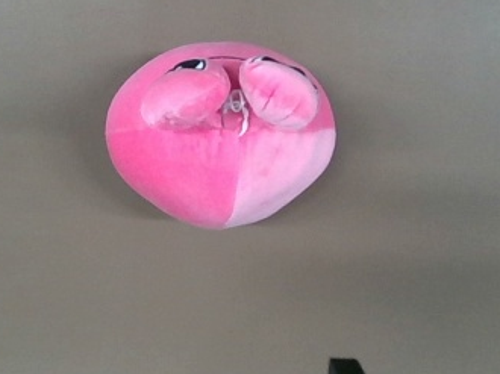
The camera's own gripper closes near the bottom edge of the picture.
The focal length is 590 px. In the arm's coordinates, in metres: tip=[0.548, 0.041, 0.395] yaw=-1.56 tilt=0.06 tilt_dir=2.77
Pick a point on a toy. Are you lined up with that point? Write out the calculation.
Toy: at (221, 135)
Spot straight below the gripper: (189, 183)
Gap right in the image ≈ 0.022 m
Gap up in the image ≈ 0.037 m
Image right, in the arm's axes = (cos(yaw), sin(yaw)) = (cos(-1.56), sin(-1.56)) = (0.011, -1.000)
Image up, in the arm's axes = (-sin(yaw), cos(yaw)) = (1.000, 0.011)
Move = gap right * image right + gap up * image up = 0.022 * (0.011, -1.000) + 0.037 * (1.000, 0.011) = (0.037, -0.022) m
New position = tip + move = (0.548, 0.041) + (0.037, -0.022) = (0.585, 0.019) m
Distance to move = sqrt(0.037^2 + (-0.022)^2) = 0.043 m
Lined up (within 0.02 m)? 0.043 >= 0.02, so no
